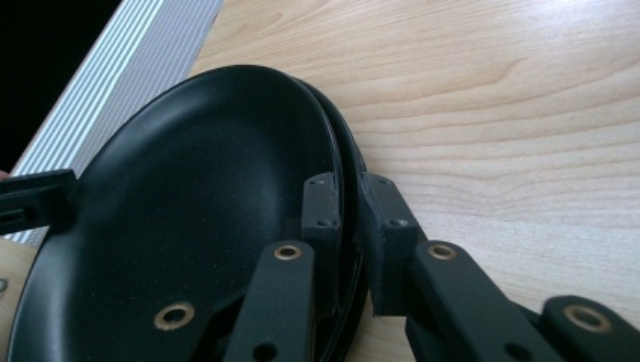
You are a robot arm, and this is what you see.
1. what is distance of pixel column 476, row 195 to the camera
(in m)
0.143 m
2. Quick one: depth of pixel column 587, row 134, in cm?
13.2 cm
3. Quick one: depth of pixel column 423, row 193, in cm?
15.5 cm
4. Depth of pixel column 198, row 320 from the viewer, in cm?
5.4 cm
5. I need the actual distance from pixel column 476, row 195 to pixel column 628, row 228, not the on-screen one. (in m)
0.050 m
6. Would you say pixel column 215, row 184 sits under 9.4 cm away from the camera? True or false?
false
